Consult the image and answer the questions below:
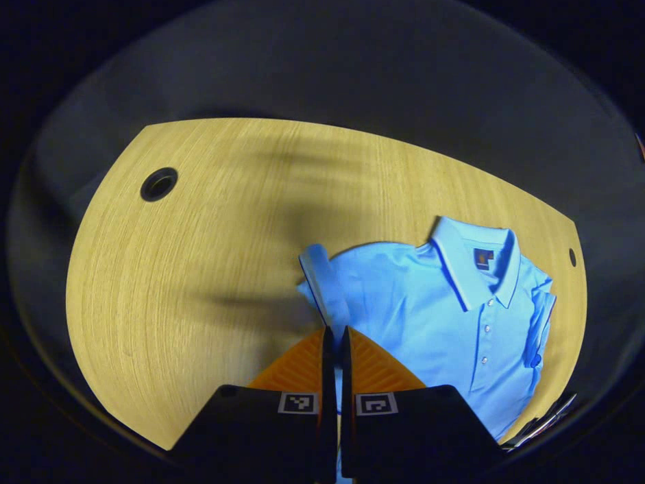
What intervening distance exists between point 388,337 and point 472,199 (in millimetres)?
247

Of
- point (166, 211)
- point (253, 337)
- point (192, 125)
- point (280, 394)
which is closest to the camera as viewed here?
point (280, 394)

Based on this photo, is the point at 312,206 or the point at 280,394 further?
the point at 312,206

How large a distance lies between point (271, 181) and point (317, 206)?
6.1 cm

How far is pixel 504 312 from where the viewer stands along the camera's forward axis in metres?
0.196

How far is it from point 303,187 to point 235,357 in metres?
0.207

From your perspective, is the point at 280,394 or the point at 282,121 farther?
the point at 282,121

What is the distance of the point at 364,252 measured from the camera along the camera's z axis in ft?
0.686

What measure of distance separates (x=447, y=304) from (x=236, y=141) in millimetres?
335

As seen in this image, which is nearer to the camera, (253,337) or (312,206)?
(253,337)

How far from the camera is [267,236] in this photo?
208 mm

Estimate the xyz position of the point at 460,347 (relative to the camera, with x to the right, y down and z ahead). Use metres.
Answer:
(0.150, 0.131, 0.178)

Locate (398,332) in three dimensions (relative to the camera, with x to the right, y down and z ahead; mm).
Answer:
(69, 95, 179)

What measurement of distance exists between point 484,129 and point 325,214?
24.2cm

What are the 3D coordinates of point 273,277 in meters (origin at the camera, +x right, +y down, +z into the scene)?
(-0.046, 0.037, 0.196)

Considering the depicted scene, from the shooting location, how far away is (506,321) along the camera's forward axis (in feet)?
0.632

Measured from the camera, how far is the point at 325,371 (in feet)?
0.284

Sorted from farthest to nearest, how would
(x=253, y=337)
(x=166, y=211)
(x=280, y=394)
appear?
1. (x=166, y=211)
2. (x=253, y=337)
3. (x=280, y=394)

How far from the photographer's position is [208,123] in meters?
0.253

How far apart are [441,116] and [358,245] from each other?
0.207m

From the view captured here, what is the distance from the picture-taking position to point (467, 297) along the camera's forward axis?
0.195 meters

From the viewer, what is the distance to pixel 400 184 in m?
0.249

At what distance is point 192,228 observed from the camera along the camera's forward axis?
0.663 feet
